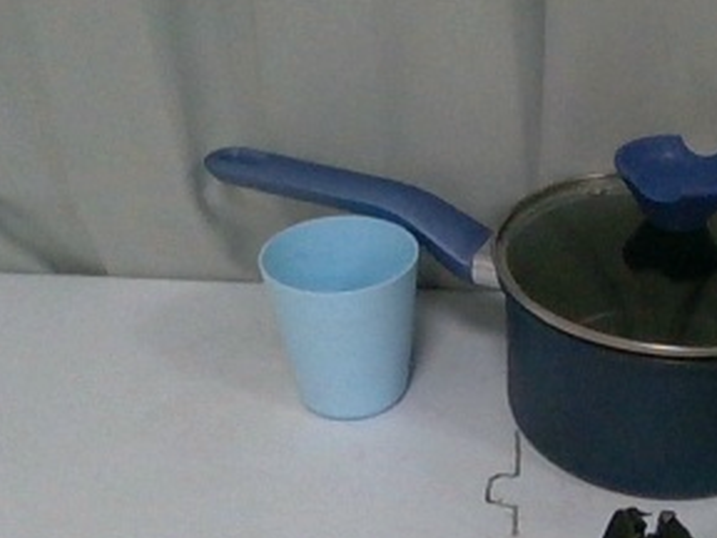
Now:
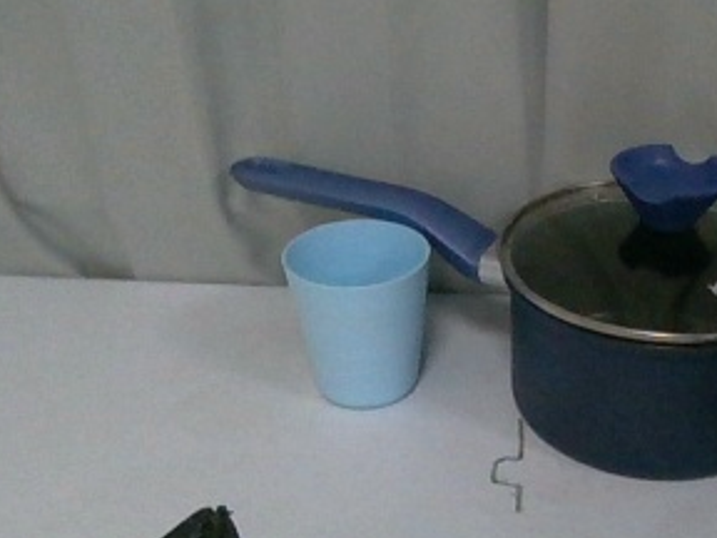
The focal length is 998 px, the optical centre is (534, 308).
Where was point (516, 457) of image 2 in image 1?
[512, 473]
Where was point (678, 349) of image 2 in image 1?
[686, 363]
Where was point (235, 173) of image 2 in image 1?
[210, 165]
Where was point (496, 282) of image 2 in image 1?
[490, 283]
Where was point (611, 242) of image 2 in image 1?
[614, 242]
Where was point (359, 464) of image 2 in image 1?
[343, 482]
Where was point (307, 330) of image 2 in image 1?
[286, 337]
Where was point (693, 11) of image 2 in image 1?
out of view
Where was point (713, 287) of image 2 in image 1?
out of view
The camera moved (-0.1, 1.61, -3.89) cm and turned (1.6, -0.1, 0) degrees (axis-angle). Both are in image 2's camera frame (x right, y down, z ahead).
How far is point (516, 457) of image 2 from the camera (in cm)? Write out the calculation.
In image 1: (512, 473)
Lens distortion: small
Without the rotation = (512, 473) rotated by (-1.6, 0.1, 0) degrees = (514, 502)
Parallax in y = 502 − 457 = 45 px
Pixels from centre = 502 − 308 = 194 px
Depth = (focal length × move down − pixels from centre × move ahead) ÷ parallax = (998 × 1.61 − 194 × (-3.89)) ÷ 45 = (1606.78 − (-754.66)) ÷ 45 = 2361.44 ÷ 45 = 52.5 cm
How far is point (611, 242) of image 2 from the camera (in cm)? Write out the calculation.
In image 1: (614, 242)
Lens distortion: small
Without the rotation = (614, 242) rotated by (-1.6, 0.1, 0) degrees = (616, 270)
Parallax in y = 270 − 242 = 28 px
Pixels from centre = 270 − 308 = -38 px
Depth = (focal length × move down − pixels from centre × move ahead) ÷ parallax = (998 × 1.61 − (-38) × (-3.89)) ÷ 28 = (1606.78 − 147.82) ÷ 28 = 1458.96 ÷ 28 = 52.1 cm
